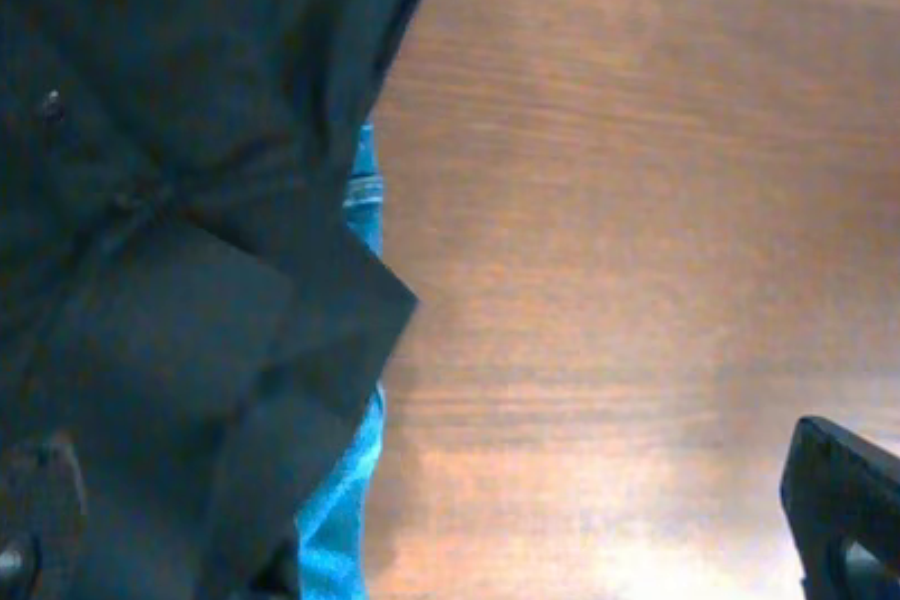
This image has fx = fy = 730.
fingertips → the black garment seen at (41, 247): 18.0 centimetres
the denim left or right of hand: left
vertical end effector jog to the denim in wrist frame: down: 20.9 centimetres
the denim depth: 33.9 centimetres
